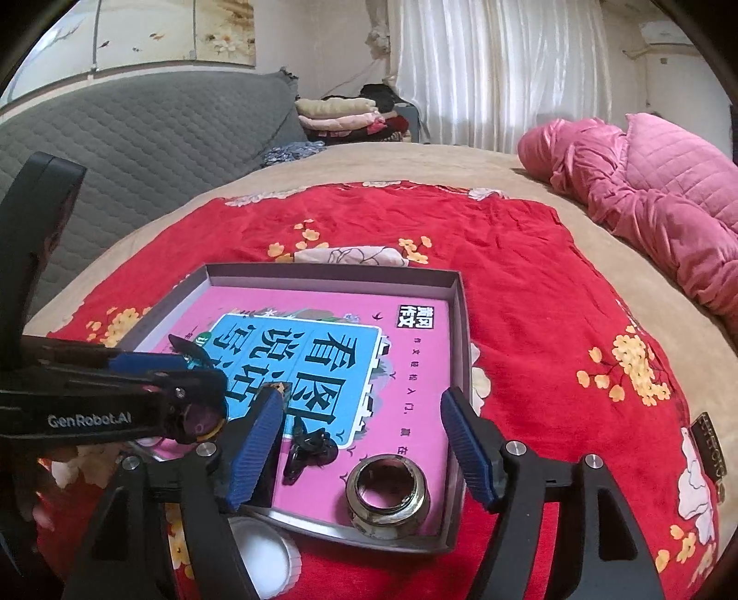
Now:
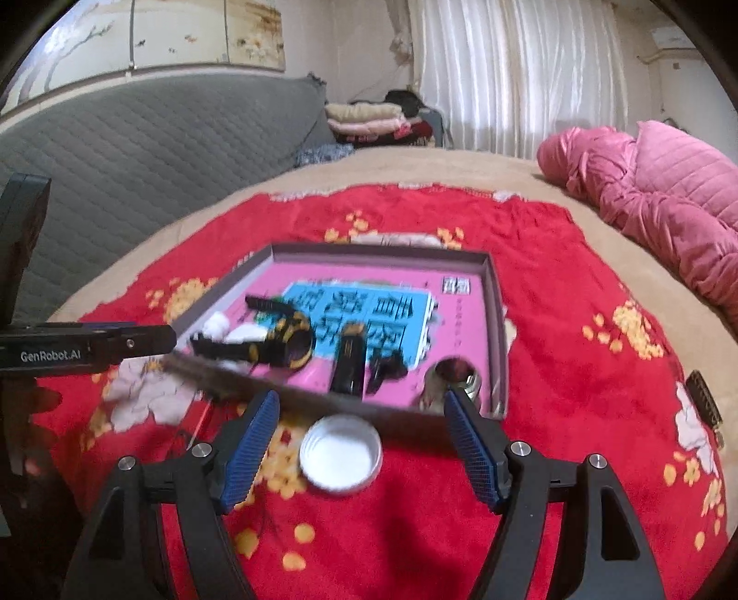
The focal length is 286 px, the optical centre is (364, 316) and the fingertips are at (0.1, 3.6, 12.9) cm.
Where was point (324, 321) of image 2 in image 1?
[247, 371]
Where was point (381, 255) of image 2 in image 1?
[326, 278]
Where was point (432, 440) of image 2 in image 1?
[364, 549]
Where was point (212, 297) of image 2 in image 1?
[140, 333]
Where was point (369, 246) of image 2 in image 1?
[314, 266]
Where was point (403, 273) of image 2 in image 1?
[351, 300]
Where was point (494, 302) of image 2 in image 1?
[461, 341]
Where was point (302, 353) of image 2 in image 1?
[211, 423]
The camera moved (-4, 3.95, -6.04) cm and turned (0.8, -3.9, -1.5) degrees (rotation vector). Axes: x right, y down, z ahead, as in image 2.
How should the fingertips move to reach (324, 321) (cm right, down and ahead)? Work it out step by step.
Same point in image 1: (247, 371)
Lens distortion: too large to triangulate
Depth: about 27.6 cm
Right of the camera = (x - centre x) * depth / focal length = (324 - 364) * 27.6 / 286 = -3.9 cm
Down from the camera = (y - centre y) * depth / focal length = (321 - 316) * 27.6 / 286 = 0.5 cm
From the fingertips = (right, down, depth) - fingertips = (-3.9, 0.5, 27.6) - (0.1, 3.6, 12.9) = (-4.0, -3.1, 14.7) cm
Would the fingertips close on that exact spot? no
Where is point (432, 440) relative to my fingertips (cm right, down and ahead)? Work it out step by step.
Same point in image 1: (364, 549)
Lens distortion: too large to triangulate
Depth: about 16.5 cm
Right of the camera: about 4.4 cm
Down from the camera: about 7.9 cm
From the fingertips = (right, down, depth) - fingertips = (4.4, 7.9, 16.5) - (0.1, 3.6, 12.9) = (4.3, 4.3, 3.6) cm
Would the fingertips close on that exact spot? no
